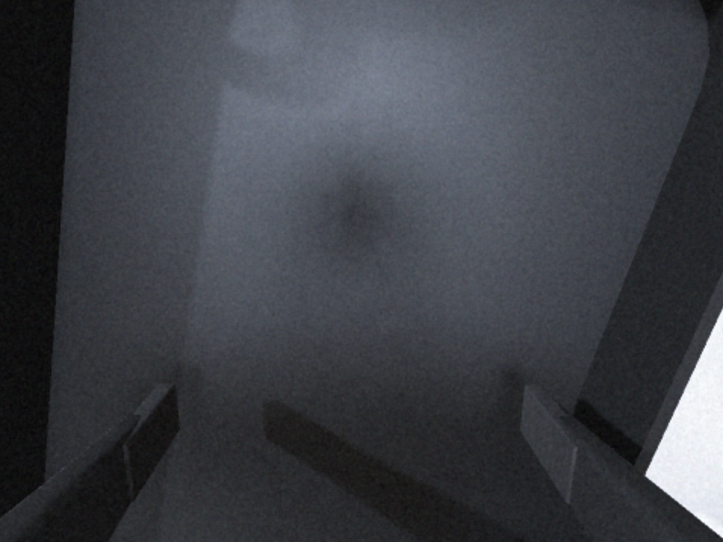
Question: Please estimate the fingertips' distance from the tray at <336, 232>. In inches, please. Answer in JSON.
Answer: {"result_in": 2.1}

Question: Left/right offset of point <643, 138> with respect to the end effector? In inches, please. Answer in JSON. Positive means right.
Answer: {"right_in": 3.4}

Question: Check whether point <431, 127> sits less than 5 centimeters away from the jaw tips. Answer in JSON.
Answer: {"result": false}

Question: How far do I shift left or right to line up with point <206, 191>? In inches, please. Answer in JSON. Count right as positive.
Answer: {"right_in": -1.8}

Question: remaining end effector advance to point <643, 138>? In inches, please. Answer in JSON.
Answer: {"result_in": 0.7}

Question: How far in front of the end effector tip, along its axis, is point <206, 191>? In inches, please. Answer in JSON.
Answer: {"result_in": 0.7}

